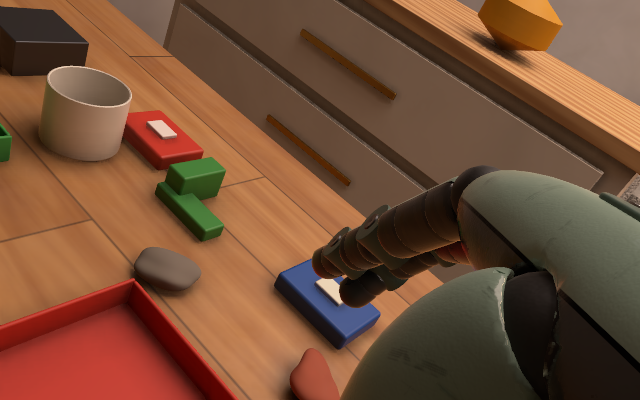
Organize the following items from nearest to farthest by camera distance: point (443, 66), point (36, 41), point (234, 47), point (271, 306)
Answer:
1. point (271, 306)
2. point (36, 41)
3. point (443, 66)
4. point (234, 47)

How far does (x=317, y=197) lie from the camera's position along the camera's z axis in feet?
2.54

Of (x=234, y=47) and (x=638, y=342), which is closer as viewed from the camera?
(x=638, y=342)

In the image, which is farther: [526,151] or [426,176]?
[426,176]

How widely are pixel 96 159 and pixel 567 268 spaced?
2.081ft

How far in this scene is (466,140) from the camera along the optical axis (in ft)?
4.45

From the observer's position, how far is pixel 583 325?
0.07 metres

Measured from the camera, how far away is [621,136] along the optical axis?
117.9 centimetres

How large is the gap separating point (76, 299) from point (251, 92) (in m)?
1.39

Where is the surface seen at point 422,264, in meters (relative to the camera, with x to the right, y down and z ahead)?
(0.032, 0.020, 0.170)

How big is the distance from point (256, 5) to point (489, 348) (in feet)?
5.68

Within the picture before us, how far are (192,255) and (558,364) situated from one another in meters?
0.54

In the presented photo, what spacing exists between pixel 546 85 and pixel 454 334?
1.36 m

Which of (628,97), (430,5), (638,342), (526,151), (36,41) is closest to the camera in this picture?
(638,342)

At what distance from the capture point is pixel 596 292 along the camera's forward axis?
0.07 metres

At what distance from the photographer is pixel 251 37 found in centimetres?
171.4

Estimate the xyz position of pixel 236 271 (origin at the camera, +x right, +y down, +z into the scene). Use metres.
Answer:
(-0.089, 0.076, 0.585)

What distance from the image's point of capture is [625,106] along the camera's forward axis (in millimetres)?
1520

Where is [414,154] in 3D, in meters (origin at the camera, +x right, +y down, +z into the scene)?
(0.250, -0.120, 1.452)

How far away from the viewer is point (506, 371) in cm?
7.2

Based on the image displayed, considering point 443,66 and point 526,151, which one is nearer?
point 526,151

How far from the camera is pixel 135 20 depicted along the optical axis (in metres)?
2.58

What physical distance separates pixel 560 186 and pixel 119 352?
425mm
